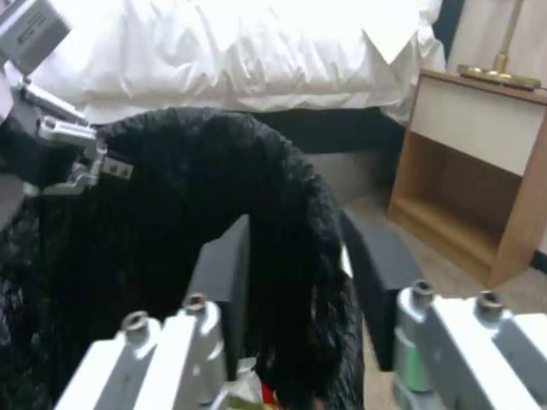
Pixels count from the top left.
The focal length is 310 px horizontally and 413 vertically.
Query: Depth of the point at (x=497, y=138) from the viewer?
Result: 35.2 in
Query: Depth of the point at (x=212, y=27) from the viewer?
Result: 27.1 in
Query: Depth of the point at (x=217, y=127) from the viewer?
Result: 11.7 in
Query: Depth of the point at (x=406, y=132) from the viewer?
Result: 44.5 in
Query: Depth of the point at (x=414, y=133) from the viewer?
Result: 44.9 in
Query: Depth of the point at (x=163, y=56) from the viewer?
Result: 25.6 in
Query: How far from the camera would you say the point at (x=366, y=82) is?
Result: 38.0 in
